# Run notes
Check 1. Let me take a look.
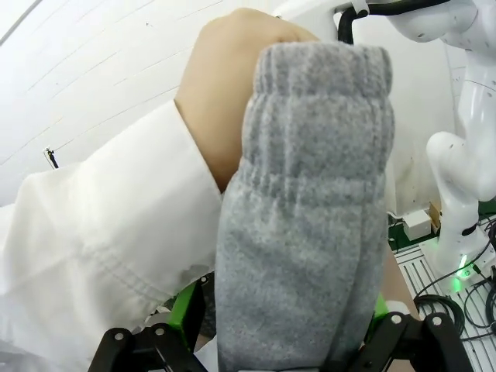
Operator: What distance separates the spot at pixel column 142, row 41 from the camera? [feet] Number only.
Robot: 5.0
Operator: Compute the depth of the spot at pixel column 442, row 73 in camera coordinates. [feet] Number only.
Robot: 4.5
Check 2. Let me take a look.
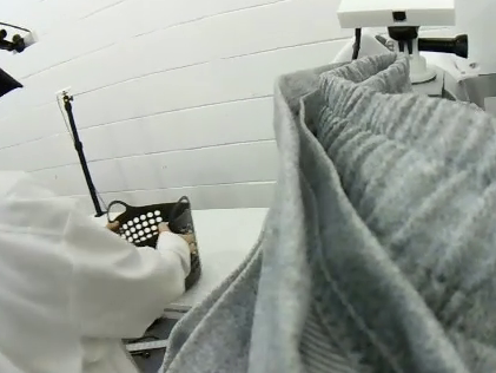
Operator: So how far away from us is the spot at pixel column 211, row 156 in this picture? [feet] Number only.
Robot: 6.4
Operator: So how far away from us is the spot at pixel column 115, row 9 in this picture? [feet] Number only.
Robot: 6.2
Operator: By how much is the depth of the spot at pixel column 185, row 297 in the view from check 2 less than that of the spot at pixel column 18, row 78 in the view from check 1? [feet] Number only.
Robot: 1.8
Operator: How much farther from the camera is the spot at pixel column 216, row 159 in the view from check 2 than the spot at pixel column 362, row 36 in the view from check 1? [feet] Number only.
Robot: 2.0
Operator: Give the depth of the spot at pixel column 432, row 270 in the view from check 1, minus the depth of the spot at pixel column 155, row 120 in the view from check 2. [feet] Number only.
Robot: -4.3
